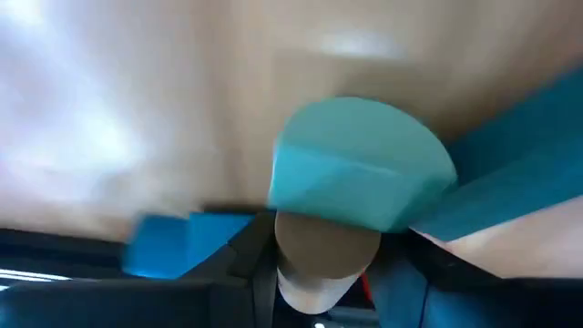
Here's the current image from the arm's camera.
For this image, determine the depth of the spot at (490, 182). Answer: The depth is 6.7 cm.
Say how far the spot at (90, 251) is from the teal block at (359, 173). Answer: Roughly 17.5 cm in a straight line.
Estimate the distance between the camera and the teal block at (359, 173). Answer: That's 6.3 cm.
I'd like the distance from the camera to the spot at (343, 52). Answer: About 6.3 cm.
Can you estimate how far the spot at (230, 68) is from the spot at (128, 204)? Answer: Approximately 8.9 cm.
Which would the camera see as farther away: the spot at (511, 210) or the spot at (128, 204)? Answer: My answer is the spot at (128, 204).
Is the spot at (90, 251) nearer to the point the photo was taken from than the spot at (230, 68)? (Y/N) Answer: N
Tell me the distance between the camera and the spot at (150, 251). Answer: It's roughly 12.7 cm from the lens.
